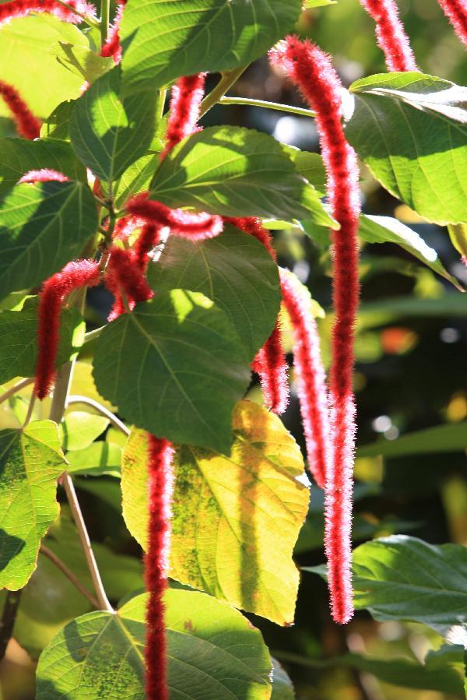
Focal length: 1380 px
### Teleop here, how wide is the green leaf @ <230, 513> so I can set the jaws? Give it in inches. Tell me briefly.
Around 4.3 inches across.

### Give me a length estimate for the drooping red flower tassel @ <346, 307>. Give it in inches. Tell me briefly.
I'd put the drooping red flower tassel @ <346, 307> at 12.8 inches.

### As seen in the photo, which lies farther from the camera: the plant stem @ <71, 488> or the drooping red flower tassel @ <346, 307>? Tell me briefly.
The plant stem sits farther back.

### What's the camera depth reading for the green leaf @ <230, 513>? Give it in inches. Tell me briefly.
Its depth is about 35.1 inches.

